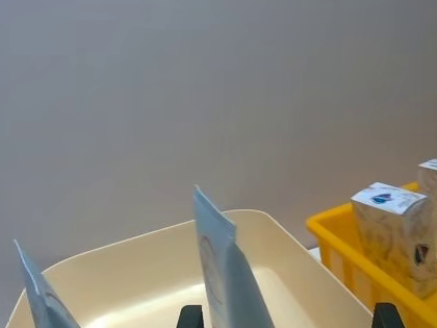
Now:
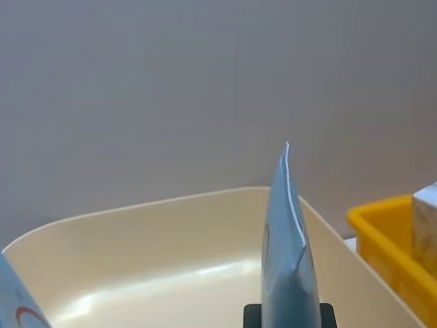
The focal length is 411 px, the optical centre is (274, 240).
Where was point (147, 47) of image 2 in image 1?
[127, 110]
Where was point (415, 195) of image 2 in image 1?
[353, 197]
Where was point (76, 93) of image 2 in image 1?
[75, 153]
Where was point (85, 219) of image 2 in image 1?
[92, 253]
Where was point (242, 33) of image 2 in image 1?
[201, 89]
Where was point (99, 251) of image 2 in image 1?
[105, 279]
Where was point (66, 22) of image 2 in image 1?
[62, 100]
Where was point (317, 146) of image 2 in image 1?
[278, 170]
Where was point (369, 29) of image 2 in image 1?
[305, 71]
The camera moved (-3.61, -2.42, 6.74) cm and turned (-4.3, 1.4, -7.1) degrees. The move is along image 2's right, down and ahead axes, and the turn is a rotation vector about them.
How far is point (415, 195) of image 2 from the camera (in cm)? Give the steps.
In image 1: (353, 197)
Lens distortion: small
With the camera's turn undone = (353, 197) rotated by (4.3, -1.4, 7.1) degrees = (350, 175)
Parallax in x = 350 - 415 = -65 px
Pixels from centre = 350 - 274 = 76 px
Depth = (focal length * move right - pixels from centre * move ahead) / parallax = (411 * (-3.61) - 76 * 6.74) / (-65) = (-1483.71 - 512.24) / (-65) = -1995.95 / (-65) = 30.7 cm
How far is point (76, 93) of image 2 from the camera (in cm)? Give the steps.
In image 1: (75, 153)
Lens distortion: small
With the camera's turn undone = (75, 153) rotated by (4.3, -1.4, 7.1) degrees = (73, 93)
Parallax in x = 73 - 76 = -3 px, too small to triangulate
Estimated depth ~ 31.1 cm
